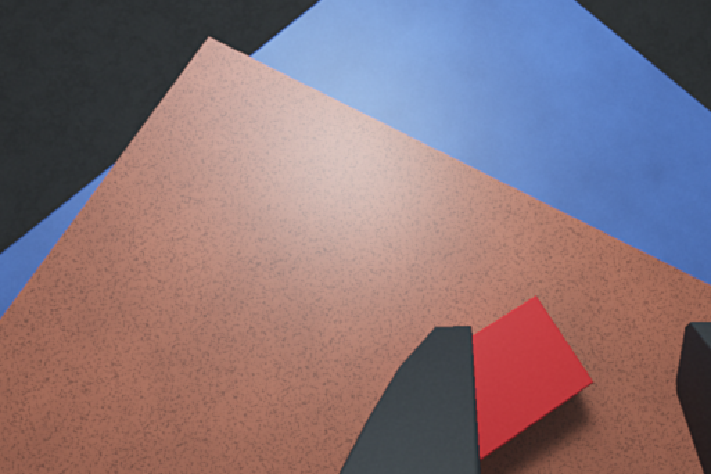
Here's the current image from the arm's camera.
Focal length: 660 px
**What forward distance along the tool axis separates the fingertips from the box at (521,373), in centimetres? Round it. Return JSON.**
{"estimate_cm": 17}

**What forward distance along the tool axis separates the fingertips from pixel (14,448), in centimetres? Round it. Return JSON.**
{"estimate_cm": 15}

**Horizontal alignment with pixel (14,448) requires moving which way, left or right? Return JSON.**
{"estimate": "left"}

